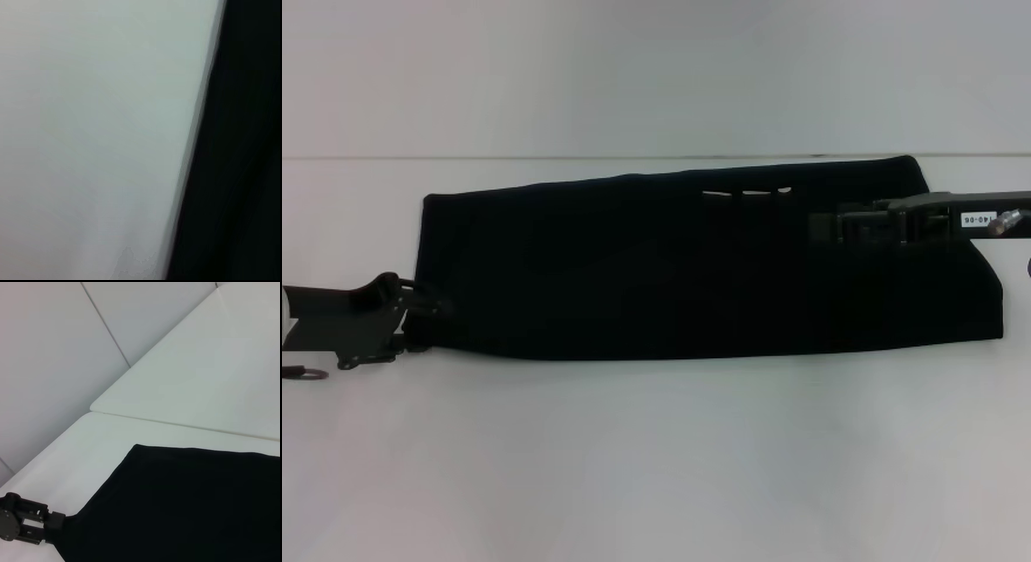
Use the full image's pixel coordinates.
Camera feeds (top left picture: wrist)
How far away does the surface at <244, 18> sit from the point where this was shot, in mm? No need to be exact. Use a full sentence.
The distance from the camera to the surface at <244, 18> is 250 mm.
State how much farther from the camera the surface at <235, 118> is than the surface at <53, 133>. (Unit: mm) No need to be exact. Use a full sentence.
The depth offset of the surface at <235, 118> relative to the surface at <53, 133> is 61 mm.
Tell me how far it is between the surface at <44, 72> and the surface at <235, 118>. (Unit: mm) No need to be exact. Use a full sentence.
As the crow flies, the surface at <44, 72> to the surface at <235, 118> is 94 mm.
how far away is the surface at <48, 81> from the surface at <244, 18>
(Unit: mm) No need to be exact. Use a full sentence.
Taking depth into account, the surface at <244, 18> and the surface at <48, 81> are 112 mm apart.
